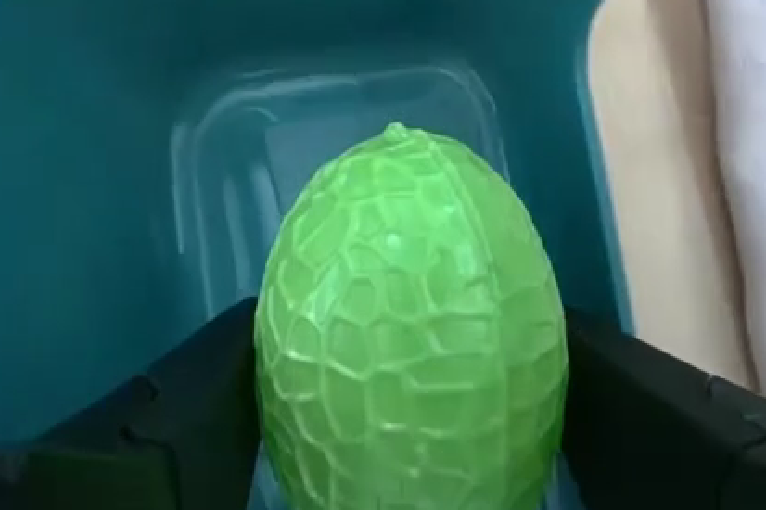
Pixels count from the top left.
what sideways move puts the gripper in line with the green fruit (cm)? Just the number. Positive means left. 0.3
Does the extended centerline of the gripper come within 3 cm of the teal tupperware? No
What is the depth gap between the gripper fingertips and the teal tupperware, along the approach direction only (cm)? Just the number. 4.2
